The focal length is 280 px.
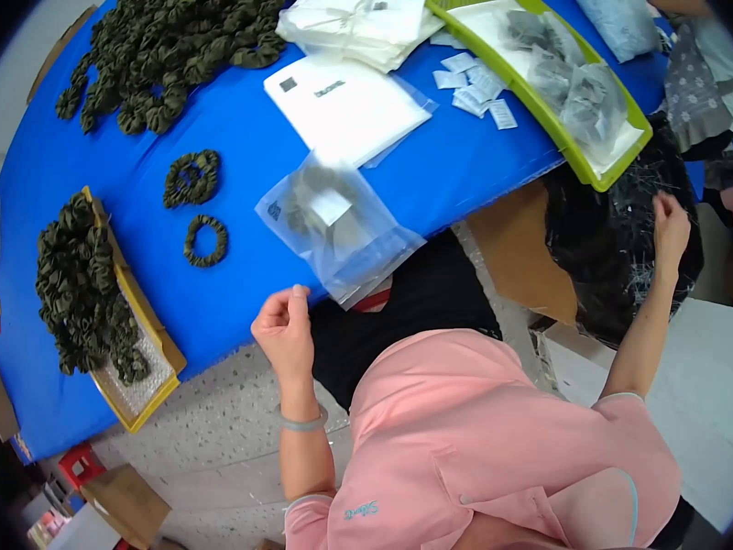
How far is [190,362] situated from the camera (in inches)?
13.84

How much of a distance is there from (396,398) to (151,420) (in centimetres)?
184.3

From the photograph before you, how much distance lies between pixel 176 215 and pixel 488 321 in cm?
55.3

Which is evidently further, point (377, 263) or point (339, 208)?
point (377, 263)

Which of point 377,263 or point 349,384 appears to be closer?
point 377,263

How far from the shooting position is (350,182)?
1.001 feet

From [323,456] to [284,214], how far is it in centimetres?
32.2

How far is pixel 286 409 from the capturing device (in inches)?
11.77

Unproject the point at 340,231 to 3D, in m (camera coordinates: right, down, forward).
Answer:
(-0.027, -0.044, 0.287)

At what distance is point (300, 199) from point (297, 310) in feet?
0.39

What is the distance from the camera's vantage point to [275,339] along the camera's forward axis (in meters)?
0.29

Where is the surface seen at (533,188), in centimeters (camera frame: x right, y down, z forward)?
(37.8, -19.8, 53.7)

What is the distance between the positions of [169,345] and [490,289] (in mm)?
1117

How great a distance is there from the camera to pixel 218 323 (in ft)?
1.13

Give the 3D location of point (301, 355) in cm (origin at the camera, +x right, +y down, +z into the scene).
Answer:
(-7.0, 8.7, 28.9)

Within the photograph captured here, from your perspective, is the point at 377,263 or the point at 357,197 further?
the point at 377,263

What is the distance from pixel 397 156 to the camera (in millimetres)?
331

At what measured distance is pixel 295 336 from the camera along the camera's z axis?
28.7 centimetres

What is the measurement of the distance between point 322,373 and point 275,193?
1.136 feet

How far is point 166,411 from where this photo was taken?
119.6cm

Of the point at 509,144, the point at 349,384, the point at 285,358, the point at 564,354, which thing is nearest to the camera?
the point at 285,358

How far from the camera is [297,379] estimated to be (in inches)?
11.47

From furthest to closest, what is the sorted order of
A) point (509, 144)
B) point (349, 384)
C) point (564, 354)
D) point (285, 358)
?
point (564, 354) > point (349, 384) > point (509, 144) > point (285, 358)
